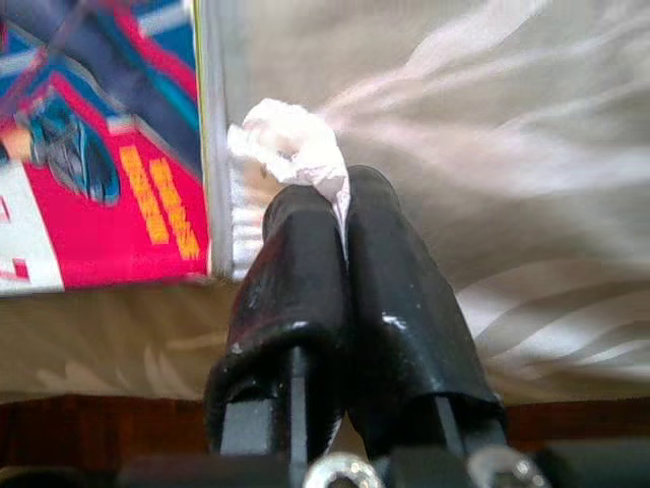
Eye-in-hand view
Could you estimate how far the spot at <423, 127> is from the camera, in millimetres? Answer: 106 mm
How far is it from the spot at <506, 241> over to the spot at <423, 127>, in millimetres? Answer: 37 mm
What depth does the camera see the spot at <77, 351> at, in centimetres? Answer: 16.6 cm
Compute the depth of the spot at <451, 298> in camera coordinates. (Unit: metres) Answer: 0.069 m
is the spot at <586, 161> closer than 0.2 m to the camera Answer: Yes
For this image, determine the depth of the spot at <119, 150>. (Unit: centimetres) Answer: 12.1 cm
